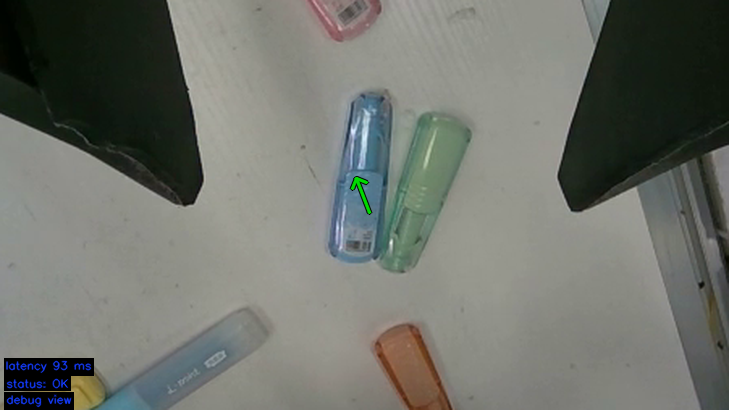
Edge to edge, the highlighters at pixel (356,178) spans 24mm.
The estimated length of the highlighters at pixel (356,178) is 85mm.
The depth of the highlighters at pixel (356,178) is 311mm.
